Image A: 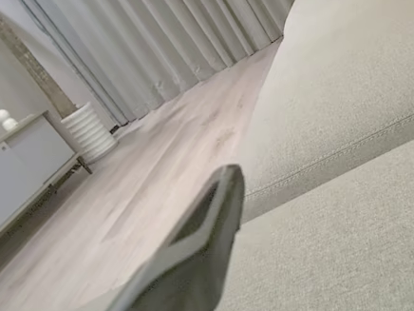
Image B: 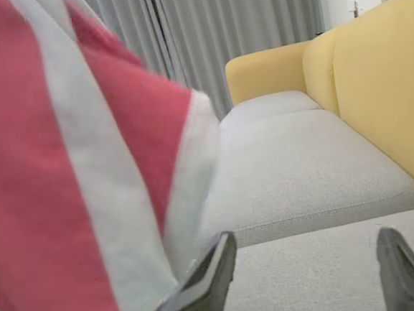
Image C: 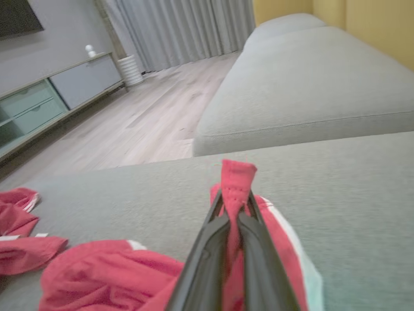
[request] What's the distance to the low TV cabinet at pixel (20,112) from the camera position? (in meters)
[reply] 1.82 m
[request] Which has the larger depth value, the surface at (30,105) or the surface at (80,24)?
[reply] the surface at (80,24)
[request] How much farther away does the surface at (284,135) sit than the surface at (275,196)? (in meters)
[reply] 0.22 m
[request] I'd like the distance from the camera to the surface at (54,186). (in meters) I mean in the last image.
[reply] 0.44 m
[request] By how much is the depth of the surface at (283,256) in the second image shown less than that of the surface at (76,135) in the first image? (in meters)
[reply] 2.97 m
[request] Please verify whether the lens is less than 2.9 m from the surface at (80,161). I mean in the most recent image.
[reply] yes
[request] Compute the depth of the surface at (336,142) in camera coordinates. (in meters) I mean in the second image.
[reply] 0.88 m
